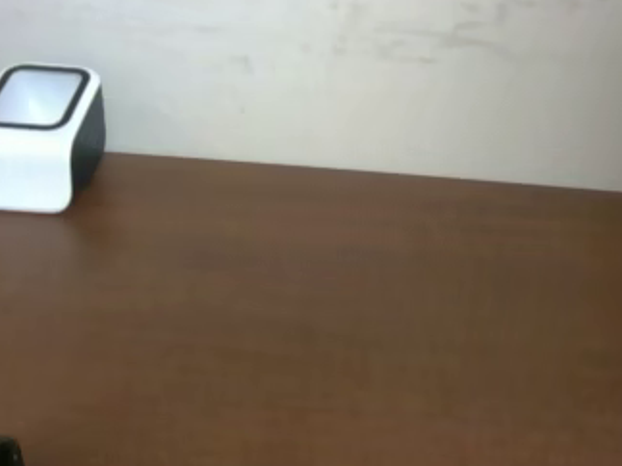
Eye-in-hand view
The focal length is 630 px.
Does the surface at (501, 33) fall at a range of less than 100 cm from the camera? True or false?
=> true
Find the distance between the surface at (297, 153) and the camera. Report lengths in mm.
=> 627
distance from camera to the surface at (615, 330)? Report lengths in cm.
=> 41.6
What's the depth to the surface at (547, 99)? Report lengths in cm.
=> 58.2
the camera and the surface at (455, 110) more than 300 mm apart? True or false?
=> true
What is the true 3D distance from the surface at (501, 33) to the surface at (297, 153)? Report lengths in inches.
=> 8.7
